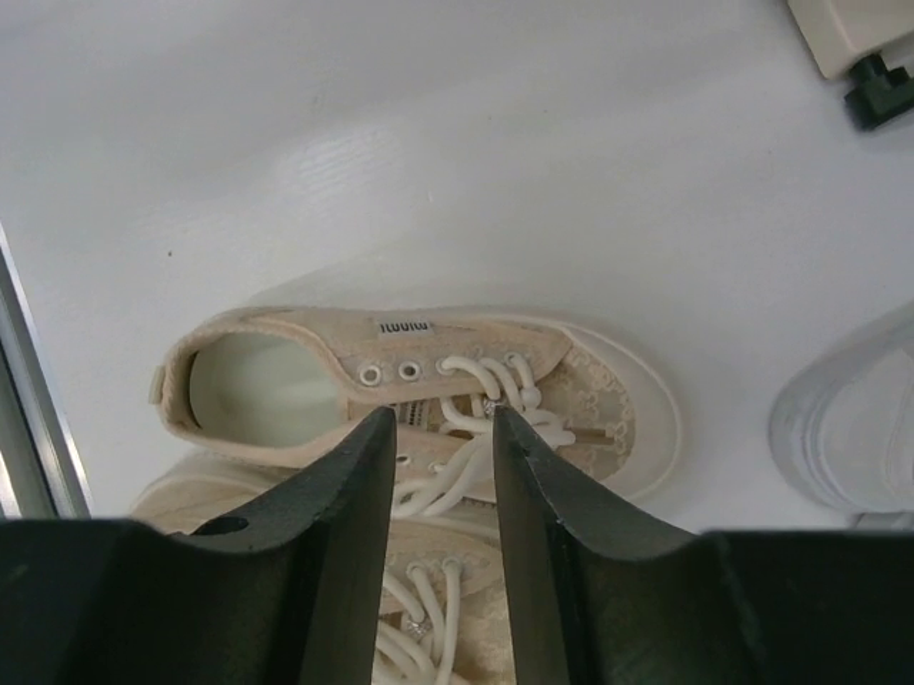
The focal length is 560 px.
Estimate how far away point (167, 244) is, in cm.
31.5
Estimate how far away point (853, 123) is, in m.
0.295
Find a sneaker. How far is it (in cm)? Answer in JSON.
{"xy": [267, 384], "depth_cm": 27.0}
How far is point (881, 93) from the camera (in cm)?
27.2
